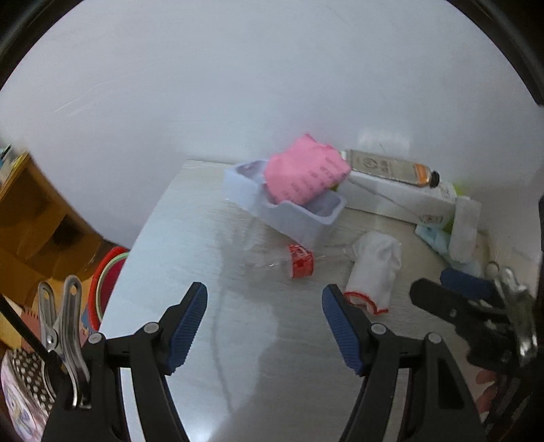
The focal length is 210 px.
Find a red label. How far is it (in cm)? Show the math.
Pixel: (301, 257)
Edges: (300, 245), (303, 277)
Apparent span = sqrt((303 - 300)**2 + (277 - 245)**2) = 32 px
Physical span ~ 2.6 cm
Distance from the camera = focal length * physical span / apparent span = 210 * 2.6 / 32 = 17.1 cm
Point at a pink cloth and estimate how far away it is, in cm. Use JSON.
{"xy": [310, 168], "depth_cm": 18.2}
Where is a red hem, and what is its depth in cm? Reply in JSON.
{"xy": [359, 295], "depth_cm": 15.2}
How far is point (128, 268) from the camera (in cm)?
18.7
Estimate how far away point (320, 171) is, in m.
0.179
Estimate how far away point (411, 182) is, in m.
0.171
